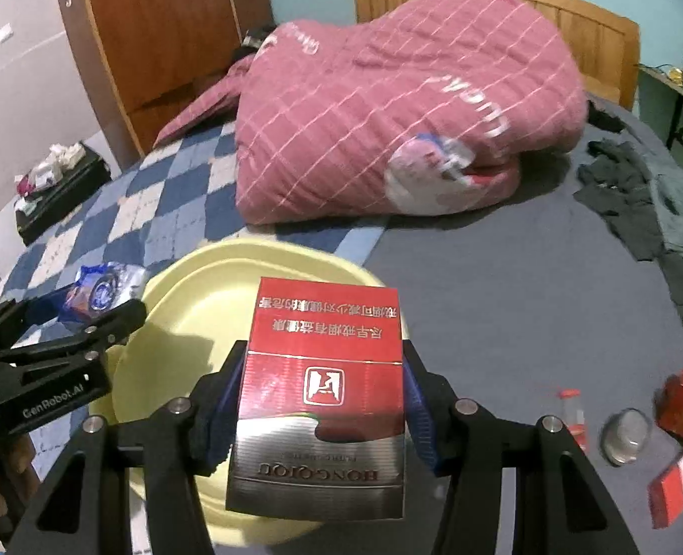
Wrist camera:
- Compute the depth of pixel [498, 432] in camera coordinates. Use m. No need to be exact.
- about 0.06 m
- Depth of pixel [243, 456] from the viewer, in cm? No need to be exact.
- about 8 cm
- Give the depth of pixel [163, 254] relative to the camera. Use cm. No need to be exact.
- about 36 cm
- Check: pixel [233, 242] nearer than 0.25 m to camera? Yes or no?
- no
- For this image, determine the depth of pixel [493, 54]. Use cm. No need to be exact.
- about 31 cm
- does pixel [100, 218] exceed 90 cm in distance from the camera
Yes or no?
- no
